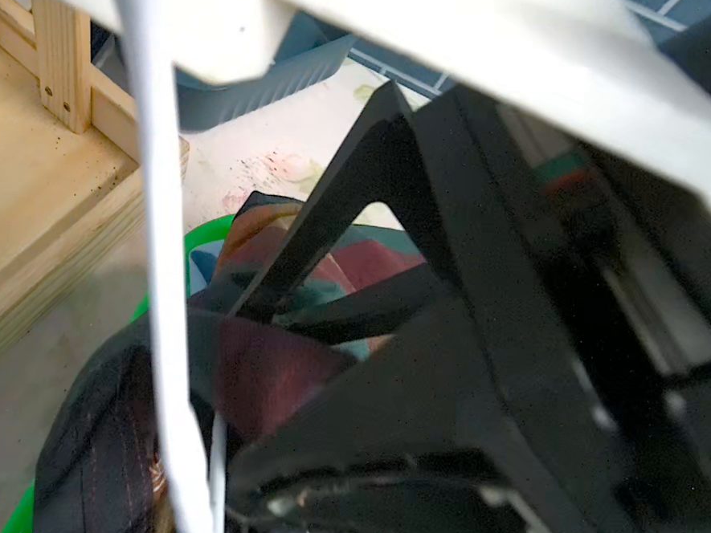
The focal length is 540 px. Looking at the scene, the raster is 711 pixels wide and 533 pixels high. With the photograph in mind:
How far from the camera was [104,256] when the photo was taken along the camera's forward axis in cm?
38.0

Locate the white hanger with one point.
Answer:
[162, 233]

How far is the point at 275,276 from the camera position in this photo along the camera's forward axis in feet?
0.49

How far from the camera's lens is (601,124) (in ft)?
0.23

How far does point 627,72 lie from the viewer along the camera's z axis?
0.07 meters

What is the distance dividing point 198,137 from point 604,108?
45.2 centimetres

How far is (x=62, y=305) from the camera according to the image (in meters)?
0.36

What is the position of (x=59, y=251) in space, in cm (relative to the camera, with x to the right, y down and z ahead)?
(-20.0, -0.8, 32.6)

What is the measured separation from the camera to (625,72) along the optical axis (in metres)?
0.07

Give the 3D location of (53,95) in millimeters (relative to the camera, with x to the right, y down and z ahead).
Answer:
(-252, -135, 400)

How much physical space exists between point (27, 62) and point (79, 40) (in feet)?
0.39

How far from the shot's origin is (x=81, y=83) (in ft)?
1.24

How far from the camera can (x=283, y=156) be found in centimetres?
50.6
